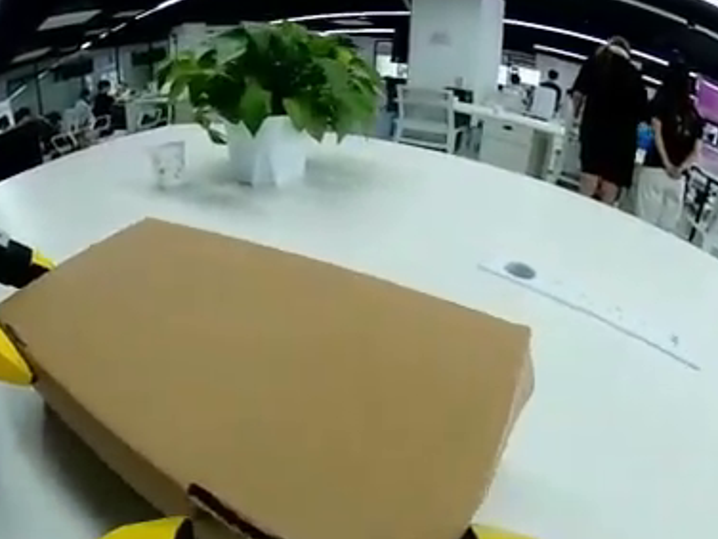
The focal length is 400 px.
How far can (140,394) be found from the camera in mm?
130

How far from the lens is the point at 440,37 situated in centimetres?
472.5

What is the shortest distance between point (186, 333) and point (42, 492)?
0.160m

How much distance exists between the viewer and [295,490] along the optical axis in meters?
0.099

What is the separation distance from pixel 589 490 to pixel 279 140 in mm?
642

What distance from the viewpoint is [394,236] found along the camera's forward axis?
0.524 m

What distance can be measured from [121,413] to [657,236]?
3.216 feet

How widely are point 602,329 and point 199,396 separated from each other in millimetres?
397

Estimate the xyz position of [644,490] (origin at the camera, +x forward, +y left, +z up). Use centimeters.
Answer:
(19.8, -20.6, -14.0)

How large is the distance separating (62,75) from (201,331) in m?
7.111

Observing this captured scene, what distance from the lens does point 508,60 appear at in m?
5.678

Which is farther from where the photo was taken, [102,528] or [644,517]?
[644,517]

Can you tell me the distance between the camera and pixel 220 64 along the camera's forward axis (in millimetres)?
490

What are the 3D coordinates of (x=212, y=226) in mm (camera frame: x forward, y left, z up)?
(530, 199, 64)

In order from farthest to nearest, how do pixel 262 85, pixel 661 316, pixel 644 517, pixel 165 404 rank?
pixel 262 85
pixel 661 316
pixel 644 517
pixel 165 404

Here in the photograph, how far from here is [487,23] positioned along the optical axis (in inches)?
178.86

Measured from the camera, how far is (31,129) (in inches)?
73.35

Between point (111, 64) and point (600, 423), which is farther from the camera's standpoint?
point (111, 64)

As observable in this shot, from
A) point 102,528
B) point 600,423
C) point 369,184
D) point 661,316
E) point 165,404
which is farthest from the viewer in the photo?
point 369,184

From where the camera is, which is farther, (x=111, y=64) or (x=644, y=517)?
(x=111, y=64)

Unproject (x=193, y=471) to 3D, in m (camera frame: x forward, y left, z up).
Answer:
(0.101, 0.049, -0.059)

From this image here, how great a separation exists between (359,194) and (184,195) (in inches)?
12.02

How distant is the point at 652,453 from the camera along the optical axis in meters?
0.226
